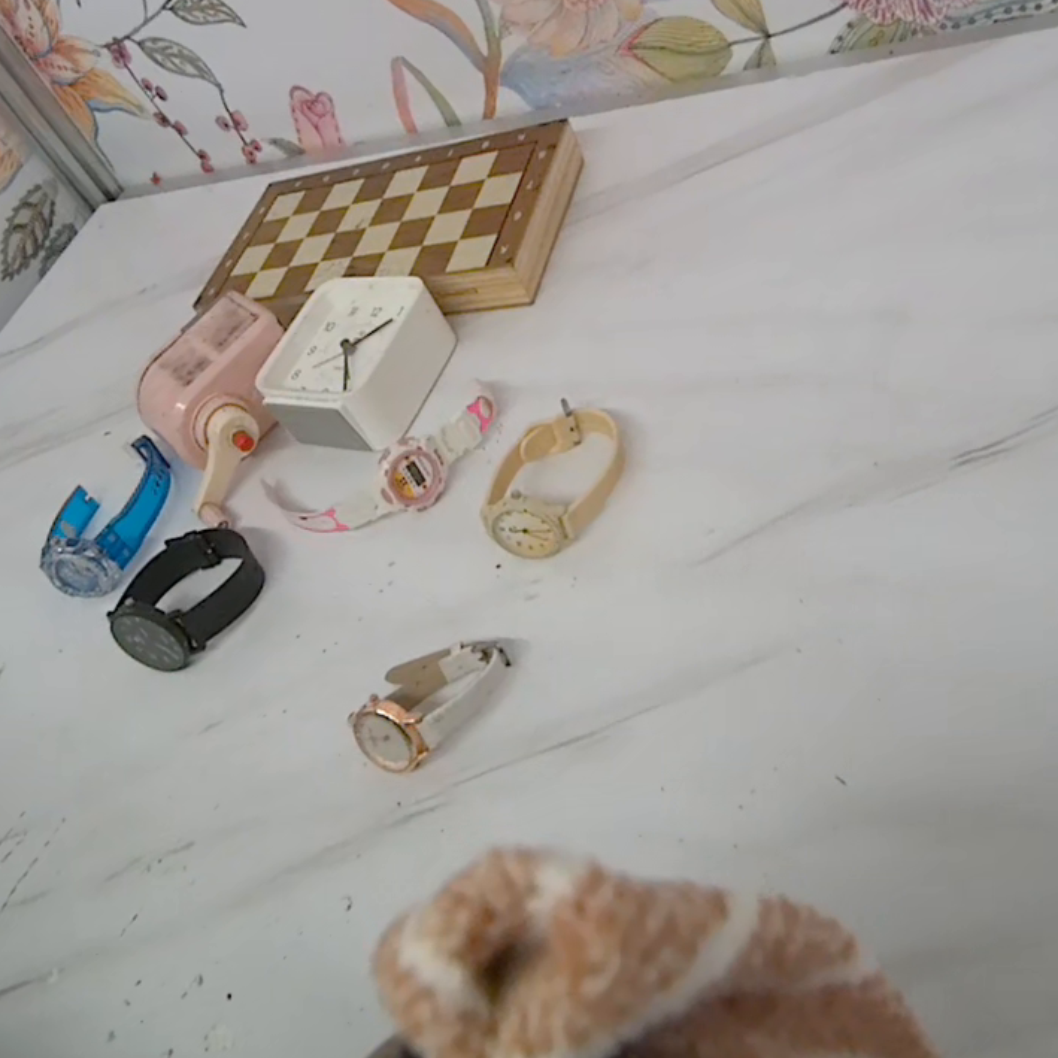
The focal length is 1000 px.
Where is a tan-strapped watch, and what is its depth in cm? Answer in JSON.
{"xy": [533, 526], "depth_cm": 42.9}
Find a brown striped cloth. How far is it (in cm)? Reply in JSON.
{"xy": [761, 991], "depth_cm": 8.7}
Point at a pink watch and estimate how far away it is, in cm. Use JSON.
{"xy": [414, 469], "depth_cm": 48.2}
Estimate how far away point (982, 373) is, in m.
0.396
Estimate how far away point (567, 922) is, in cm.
7.9
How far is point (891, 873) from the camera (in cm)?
30.2
